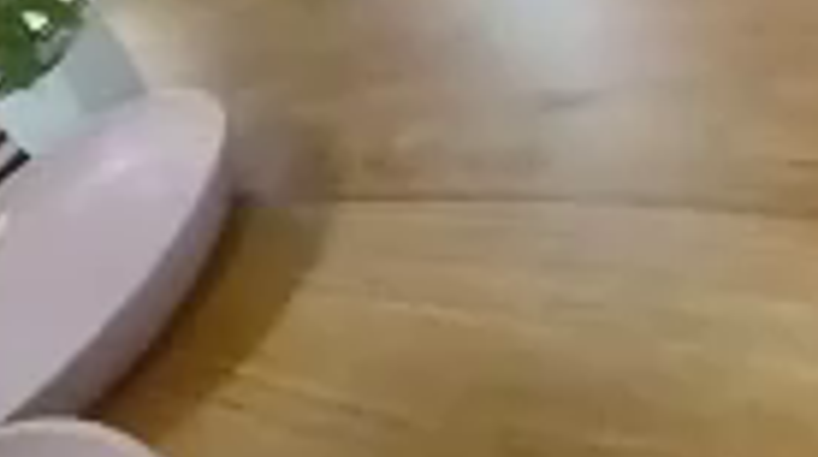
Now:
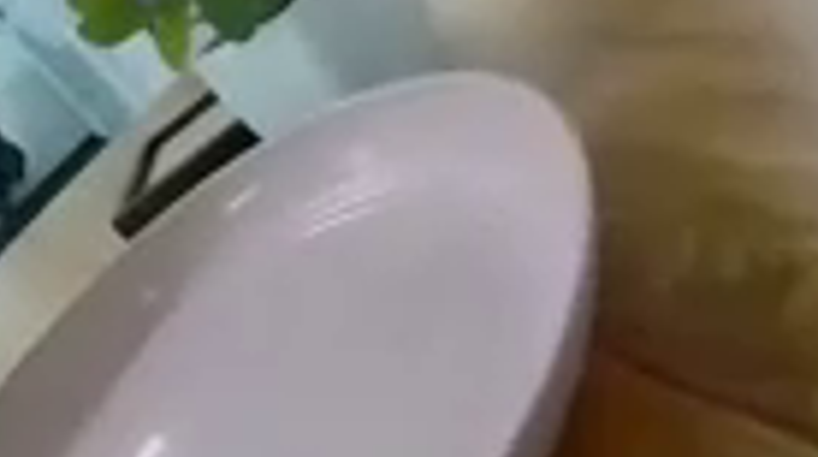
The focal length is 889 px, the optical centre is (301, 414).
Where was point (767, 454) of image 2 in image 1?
[310, 210]
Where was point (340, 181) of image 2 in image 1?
[91, 166]
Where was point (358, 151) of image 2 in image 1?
[100, 147]
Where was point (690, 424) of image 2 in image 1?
[279, 213]
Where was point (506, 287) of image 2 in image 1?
[191, 188]
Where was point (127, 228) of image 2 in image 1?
out of view
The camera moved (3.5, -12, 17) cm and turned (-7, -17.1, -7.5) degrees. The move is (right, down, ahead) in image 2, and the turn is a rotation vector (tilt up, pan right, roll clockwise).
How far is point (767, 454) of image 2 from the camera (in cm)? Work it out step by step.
In image 1: (310, 210)
Lens distortion: too large to triangulate
Depth ≈ 14.5 cm
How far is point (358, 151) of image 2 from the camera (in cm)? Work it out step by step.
In image 1: (100, 147)
Lens distortion: too large to triangulate
Depth ≈ 28.4 cm
